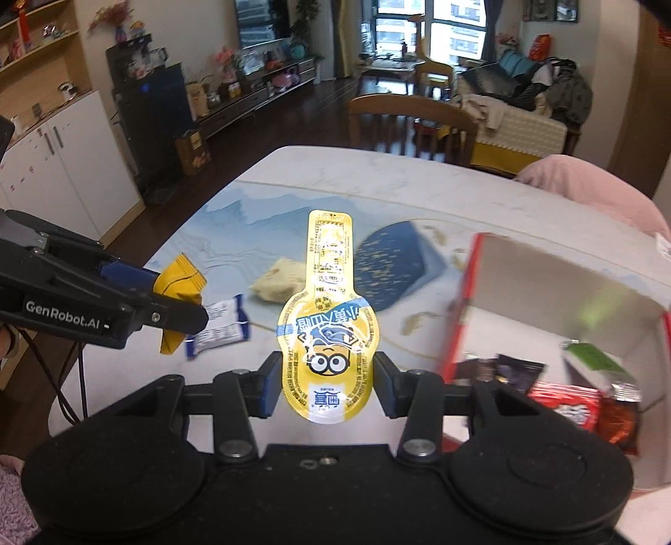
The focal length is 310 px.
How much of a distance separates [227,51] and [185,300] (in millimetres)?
3416

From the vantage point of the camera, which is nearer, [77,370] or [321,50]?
[77,370]

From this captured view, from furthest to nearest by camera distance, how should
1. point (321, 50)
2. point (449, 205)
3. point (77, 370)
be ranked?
1. point (321, 50)
2. point (449, 205)
3. point (77, 370)

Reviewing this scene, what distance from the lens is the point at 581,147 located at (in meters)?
1.398

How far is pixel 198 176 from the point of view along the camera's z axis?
7.011 ft

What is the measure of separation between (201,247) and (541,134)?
1.960 meters

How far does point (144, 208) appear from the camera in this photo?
6.302 ft

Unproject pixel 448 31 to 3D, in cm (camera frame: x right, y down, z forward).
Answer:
(172.3, -369.8, 316.6)

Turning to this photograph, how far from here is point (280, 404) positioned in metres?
0.296

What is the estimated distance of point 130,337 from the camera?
13.90 inches

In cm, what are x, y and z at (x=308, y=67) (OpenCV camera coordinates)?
(-29.6, -294.0, 347.4)

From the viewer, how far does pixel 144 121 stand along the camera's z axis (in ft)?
5.508

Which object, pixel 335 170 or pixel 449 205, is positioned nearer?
pixel 449 205

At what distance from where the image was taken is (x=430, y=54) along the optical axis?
11.514ft

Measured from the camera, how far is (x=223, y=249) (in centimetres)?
45.6

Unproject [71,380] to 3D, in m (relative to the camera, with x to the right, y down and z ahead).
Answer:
(-0.355, 0.130, 0.305)

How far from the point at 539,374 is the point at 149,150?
95.87 inches

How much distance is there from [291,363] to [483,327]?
0.279 meters

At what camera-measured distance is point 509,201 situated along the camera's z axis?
1.664 ft

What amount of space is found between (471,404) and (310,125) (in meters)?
3.026

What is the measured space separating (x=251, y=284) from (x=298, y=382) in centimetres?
28.4

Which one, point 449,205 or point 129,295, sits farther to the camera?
point 449,205

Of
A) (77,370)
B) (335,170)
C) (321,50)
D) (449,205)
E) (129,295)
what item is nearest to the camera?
(129,295)
